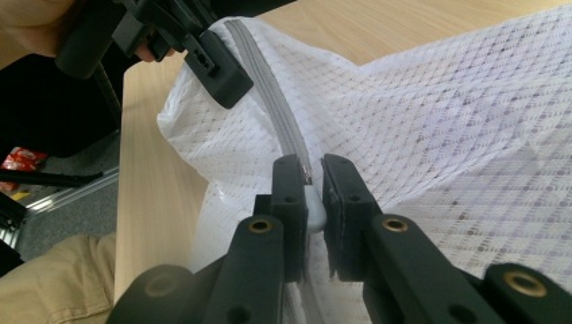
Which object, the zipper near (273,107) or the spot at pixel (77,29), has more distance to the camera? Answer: It's the spot at pixel (77,29).
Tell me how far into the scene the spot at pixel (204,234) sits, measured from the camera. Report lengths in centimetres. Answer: Estimated at 19.6 cm.
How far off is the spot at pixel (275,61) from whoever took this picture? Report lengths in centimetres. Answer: 16.3 cm from the camera.
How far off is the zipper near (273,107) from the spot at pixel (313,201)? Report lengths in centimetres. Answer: Around 6.4 cm.
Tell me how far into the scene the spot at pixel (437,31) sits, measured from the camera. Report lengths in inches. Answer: It's about 11.7 in away.
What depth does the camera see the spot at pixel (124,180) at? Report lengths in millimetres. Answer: Around 256 mm.
